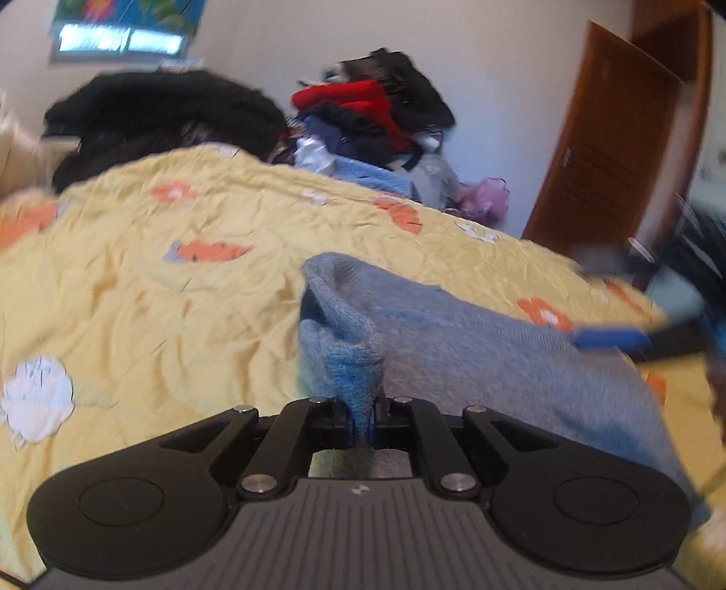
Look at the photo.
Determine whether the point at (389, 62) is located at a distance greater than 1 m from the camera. Yep
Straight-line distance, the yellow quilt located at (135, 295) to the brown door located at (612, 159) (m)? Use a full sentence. As the crow flies, the yellow quilt located at (135, 295) to the brown door located at (612, 159) is 2.81 m.
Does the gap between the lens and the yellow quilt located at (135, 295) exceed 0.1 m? Yep
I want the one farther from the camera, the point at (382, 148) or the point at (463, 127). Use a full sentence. Depth comparison of the point at (382, 148) and the point at (463, 127): the farther is the point at (463, 127).
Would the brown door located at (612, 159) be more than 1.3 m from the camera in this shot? Yep
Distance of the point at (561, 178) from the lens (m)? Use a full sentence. Seen from the camera, the point at (561, 178) lies at a depth of 2.04 m.
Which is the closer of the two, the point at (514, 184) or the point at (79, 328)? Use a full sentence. Of the point at (79, 328) and the point at (514, 184), the one nearer the lens is the point at (79, 328).
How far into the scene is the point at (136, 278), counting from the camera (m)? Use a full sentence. The camera depth at the point at (136, 278) is 0.26 m.
